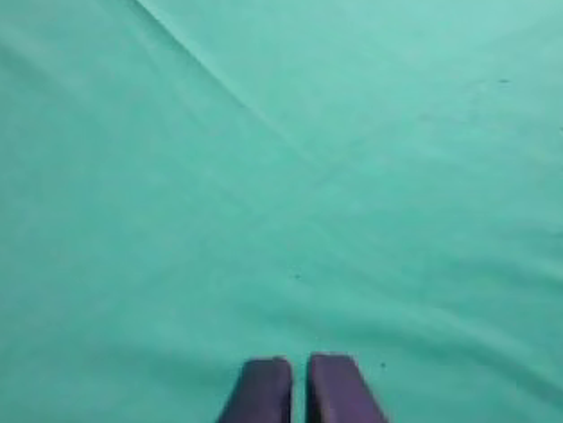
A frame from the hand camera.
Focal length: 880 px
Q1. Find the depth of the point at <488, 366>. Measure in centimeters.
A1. 41.7 centimeters

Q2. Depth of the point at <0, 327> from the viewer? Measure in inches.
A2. 17.0 inches

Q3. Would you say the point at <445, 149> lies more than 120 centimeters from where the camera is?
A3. no

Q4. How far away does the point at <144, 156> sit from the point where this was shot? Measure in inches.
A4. 19.7 inches

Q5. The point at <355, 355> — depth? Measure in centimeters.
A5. 42.1 centimeters

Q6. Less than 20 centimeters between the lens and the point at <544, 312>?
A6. no

